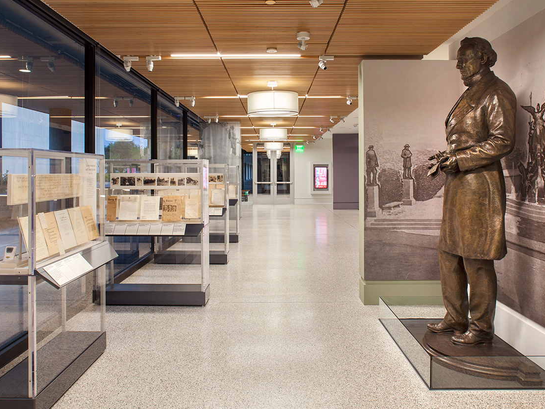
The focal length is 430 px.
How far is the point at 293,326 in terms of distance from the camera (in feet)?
14.1

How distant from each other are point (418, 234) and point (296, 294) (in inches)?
67.5

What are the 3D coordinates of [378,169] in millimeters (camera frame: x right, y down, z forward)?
(1263, -416, 5054)

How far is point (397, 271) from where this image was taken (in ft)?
16.6

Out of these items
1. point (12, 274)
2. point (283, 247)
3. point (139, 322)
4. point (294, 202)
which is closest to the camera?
point (12, 274)

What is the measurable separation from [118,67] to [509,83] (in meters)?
5.11

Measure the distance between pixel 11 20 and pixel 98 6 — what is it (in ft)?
2.47

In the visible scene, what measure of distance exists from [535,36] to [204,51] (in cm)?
365

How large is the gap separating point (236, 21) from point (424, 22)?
1904mm

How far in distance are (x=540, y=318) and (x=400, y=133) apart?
2476mm

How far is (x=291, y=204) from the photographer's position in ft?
78.7

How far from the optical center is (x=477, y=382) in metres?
3.01

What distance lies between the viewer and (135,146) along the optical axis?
715 cm

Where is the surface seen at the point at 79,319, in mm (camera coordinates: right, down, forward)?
(-1674, 999, 3720)

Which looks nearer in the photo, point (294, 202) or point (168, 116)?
point (168, 116)

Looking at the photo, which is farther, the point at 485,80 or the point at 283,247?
the point at 283,247

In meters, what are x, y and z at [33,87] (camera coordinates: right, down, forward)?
(-2.21, -1.09, 4.00)

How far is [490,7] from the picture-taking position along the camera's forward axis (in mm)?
3929

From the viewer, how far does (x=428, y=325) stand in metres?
3.74

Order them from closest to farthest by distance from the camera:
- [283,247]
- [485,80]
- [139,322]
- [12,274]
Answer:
[12,274], [485,80], [139,322], [283,247]

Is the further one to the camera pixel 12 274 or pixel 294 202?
pixel 294 202

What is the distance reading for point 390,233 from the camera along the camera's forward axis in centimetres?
506

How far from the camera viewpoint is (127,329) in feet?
13.9
